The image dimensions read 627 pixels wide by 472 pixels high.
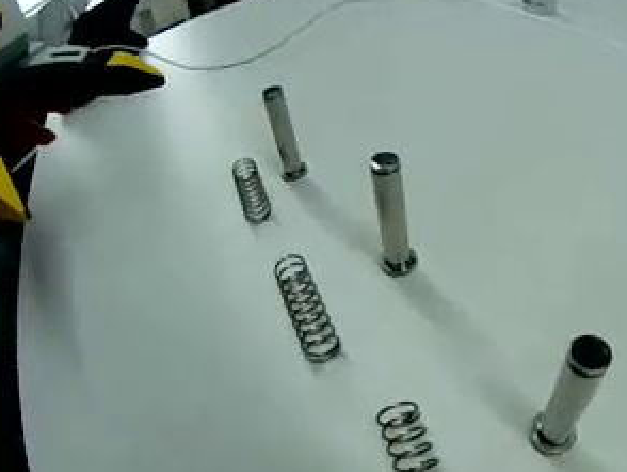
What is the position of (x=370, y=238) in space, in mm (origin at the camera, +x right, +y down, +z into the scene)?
(28, 1, 222)

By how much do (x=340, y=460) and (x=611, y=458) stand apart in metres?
0.097

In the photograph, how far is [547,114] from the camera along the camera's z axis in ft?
0.906

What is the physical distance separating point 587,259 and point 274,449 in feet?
0.528

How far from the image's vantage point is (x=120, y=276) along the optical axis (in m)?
0.254

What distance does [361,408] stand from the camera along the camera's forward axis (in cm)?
15.8

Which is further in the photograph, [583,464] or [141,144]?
[141,144]

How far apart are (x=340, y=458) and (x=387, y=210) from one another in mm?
96

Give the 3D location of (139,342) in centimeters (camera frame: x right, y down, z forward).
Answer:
(-9.1, 4.9, 21.2)

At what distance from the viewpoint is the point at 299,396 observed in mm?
169

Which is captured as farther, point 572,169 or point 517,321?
point 572,169

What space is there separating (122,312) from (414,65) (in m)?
0.300

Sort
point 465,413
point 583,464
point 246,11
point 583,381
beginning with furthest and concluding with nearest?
point 246,11
point 465,413
point 583,464
point 583,381

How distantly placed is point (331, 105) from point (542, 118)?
15.6 cm

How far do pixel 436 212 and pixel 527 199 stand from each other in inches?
1.98

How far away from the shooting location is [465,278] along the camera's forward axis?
0.620 ft

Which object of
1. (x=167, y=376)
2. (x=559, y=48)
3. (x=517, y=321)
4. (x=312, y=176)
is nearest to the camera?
(x=517, y=321)

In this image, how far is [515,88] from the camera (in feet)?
1.016

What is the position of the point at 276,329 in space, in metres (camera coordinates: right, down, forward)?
(-0.017, 0.040, 0.195)

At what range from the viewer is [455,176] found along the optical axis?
243 mm

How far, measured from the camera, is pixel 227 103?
1.286 feet

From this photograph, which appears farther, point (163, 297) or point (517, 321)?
point (163, 297)

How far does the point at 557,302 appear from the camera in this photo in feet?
0.549
